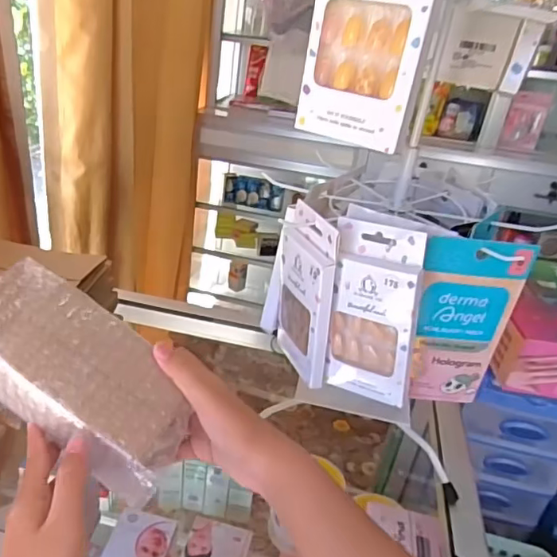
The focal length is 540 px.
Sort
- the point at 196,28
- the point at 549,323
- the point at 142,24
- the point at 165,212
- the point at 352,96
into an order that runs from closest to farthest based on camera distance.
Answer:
1. the point at 352,96
2. the point at 549,323
3. the point at 142,24
4. the point at 196,28
5. the point at 165,212

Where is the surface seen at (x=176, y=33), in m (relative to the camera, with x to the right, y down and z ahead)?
(-0.278, -0.652, 1.434)

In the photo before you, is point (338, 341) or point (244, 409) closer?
point (244, 409)

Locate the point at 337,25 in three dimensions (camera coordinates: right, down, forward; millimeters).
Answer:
(32, -143, 319)

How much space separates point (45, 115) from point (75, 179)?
0.150m

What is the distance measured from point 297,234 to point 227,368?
171.5 centimetres

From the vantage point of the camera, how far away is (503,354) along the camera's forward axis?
603mm

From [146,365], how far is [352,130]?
21.6cm

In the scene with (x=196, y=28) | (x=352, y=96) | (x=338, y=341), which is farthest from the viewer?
(x=196, y=28)

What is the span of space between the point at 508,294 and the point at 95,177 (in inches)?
40.95

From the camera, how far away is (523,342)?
0.572 metres

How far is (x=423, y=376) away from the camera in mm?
454

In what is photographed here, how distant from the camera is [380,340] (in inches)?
16.88

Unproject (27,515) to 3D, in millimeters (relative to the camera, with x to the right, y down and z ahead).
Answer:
(-159, 150, 317)

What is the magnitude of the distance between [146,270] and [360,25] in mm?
1464

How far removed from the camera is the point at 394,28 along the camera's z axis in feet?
1.000

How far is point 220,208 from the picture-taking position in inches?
79.29

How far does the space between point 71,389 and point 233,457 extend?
0.126 meters

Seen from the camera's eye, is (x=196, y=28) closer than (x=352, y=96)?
No

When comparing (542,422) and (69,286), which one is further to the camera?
(542,422)

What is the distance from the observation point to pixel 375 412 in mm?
511

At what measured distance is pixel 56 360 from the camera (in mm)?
365

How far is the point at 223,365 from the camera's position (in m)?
2.099
